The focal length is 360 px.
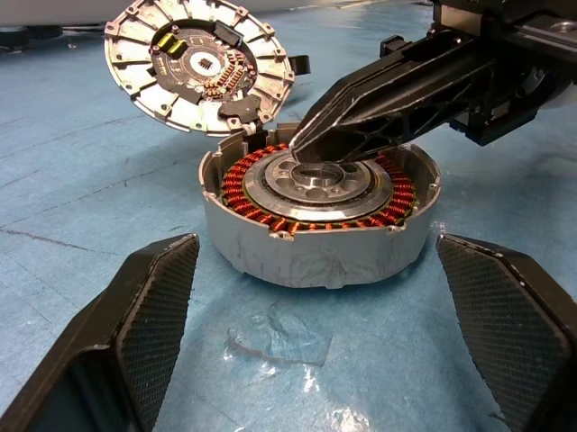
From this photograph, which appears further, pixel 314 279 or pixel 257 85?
pixel 257 85

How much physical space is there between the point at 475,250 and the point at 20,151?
25.9 cm

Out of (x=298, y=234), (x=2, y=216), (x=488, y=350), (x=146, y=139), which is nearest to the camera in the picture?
(x=488, y=350)

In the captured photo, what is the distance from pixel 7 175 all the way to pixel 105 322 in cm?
18.8

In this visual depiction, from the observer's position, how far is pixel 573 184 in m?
0.199

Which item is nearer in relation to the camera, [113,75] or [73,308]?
[73,308]

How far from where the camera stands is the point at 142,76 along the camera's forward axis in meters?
0.160

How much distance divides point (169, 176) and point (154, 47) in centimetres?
6.6

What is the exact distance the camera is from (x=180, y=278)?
3.65 inches

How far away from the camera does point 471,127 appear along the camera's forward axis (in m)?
0.145

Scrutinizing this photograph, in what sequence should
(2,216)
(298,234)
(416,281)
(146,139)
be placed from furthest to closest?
1. (146,139)
2. (2,216)
3. (416,281)
4. (298,234)

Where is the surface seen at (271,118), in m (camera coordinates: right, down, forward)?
(-0.008, -0.049, 0.174)

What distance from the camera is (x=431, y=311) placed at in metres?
0.126

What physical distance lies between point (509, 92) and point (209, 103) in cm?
12.7

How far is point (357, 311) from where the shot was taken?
0.412 ft

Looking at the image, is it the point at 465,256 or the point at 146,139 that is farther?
the point at 146,139

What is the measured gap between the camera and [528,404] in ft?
0.210

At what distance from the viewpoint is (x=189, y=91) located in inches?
6.68

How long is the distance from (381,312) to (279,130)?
0.100 meters

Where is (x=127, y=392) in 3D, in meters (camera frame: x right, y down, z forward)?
(-0.029, 0.031, 0.063)

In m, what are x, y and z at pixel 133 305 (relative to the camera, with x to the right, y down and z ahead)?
(-0.029, 0.017, 0.067)

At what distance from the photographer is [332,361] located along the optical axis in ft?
0.365
